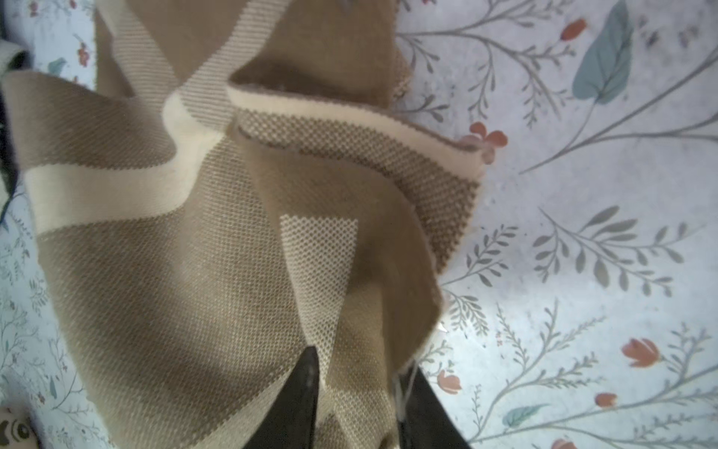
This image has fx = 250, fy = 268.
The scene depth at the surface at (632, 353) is 0.106 meters.
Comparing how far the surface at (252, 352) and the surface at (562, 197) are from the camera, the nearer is the surface at (562, 197).
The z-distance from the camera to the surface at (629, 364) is 0.107 meters.
